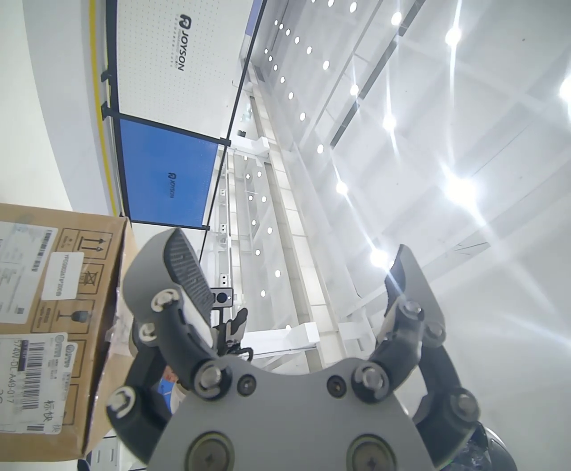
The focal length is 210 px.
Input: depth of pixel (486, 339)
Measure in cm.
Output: 322.5
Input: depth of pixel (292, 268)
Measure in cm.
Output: 632.8
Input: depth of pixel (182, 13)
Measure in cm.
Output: 147.9
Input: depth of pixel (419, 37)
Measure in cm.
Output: 412.2
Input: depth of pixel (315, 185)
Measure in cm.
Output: 661.2
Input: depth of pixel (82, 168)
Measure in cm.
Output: 163.5
